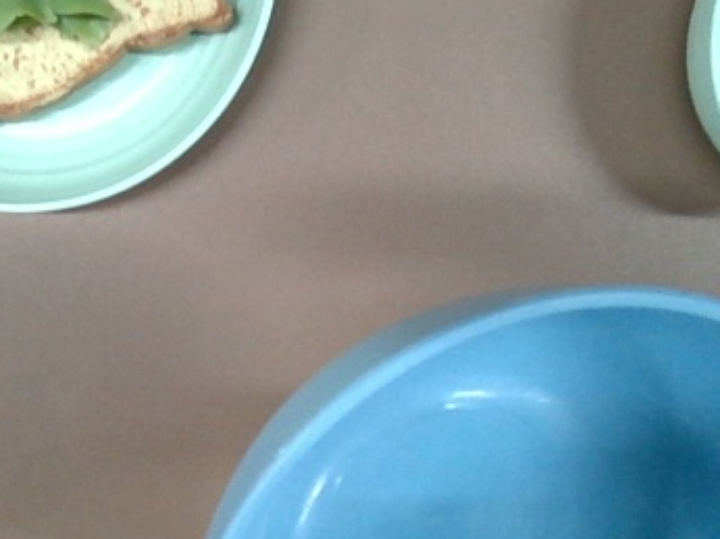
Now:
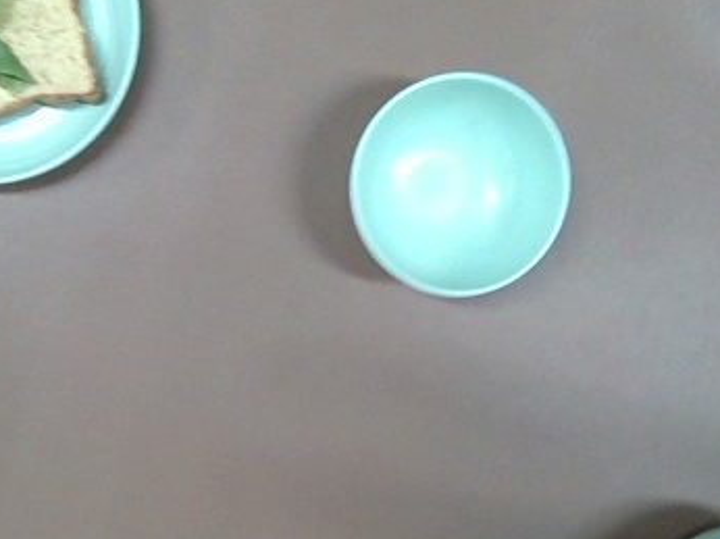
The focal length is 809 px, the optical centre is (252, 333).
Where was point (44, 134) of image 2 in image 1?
[153, 100]
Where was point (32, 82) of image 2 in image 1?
[118, 18]
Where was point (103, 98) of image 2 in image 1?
[234, 19]
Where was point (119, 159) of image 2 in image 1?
[276, 113]
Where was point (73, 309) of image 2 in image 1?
[251, 362]
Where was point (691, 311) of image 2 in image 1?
out of view
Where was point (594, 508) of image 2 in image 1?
out of view
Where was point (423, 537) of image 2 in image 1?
out of view
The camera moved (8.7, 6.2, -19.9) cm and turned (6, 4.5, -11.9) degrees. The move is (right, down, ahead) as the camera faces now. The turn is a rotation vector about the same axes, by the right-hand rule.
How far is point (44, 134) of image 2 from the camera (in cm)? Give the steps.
In image 1: (153, 100)
Lens distortion: small
Corrected for the turn = (153, 100) rotated by (-6, -4.5, 11.9) degrees = (133, 165)
Disparity in x = 133 - 44 = 89 px
Pixels from centre = 133 - 252 = -119 px
Depth = (focal length * move right - pixels from centre * move ahead) / disparity = (809 * 8.7 - (-119) * (-19.9)) / 89 = (7038.3 - 2368.1) / 89 = 4670.2 / 89 = 52.5 cm
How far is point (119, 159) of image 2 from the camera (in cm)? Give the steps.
In image 1: (276, 113)
Lens distortion: small
Corrected for the turn = (276, 113) rotated by (-6, -4.5, 11.9) degrees = (248, 204)
Disparity in x = 248 - 119 = 129 px
Pixels from centre = 248 - 252 = -4 px
Depth = (focal length * move right - pixels from centre * move ahead) / disparity = (809 * 8.7 - (-4) * (-19.9)) / 129 = (7038.3 - 79.6) / 129 = 6958.7 / 129 = 53.9 cm
